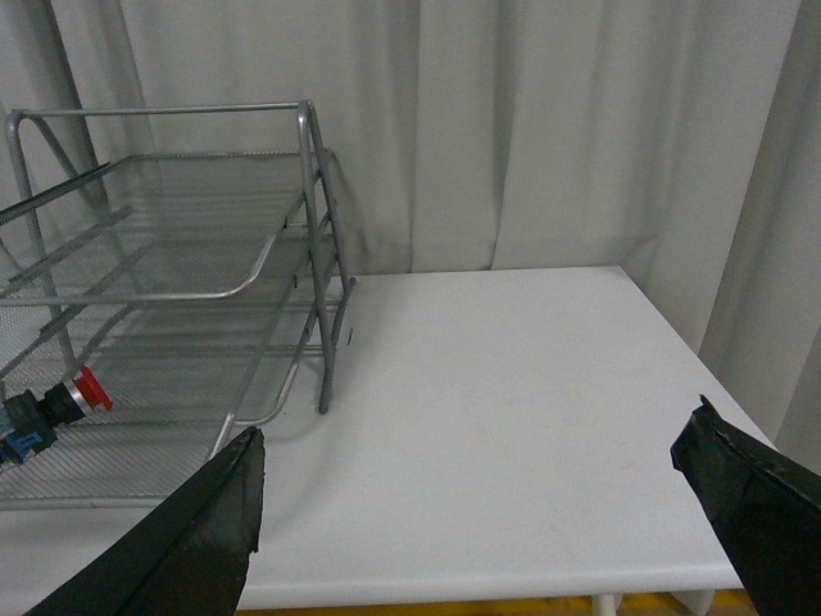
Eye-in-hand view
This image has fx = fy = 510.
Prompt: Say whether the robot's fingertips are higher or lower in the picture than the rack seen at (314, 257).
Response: The robot's fingertips are lower in the picture.

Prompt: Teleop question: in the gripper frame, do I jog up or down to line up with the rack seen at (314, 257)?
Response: In the gripper's frame, the vertical direction toward the rack seen at (314, 257) is down.

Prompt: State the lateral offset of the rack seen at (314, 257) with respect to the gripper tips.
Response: Relative to the jaws, the side-to-side position of the rack seen at (314, 257) is 10.3 cm to the left.

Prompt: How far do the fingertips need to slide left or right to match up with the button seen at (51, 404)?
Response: Lining my fingers up with the button seen at (51, 404) takes a sideways move of 25.7 cm to the left.

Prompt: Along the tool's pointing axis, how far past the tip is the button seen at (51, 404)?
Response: The approach-axis offset between the TCP and the button seen at (51, 404) is 19.5 cm.

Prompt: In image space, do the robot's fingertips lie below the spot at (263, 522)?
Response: No.

